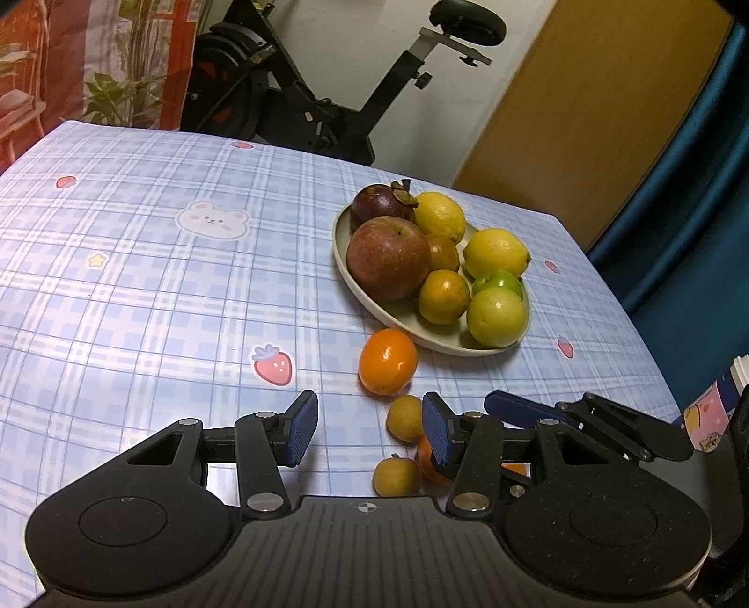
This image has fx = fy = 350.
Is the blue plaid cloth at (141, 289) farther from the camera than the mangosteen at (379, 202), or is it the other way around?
the mangosteen
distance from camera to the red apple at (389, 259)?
22.7 cm
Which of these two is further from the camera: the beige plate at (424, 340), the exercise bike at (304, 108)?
the exercise bike
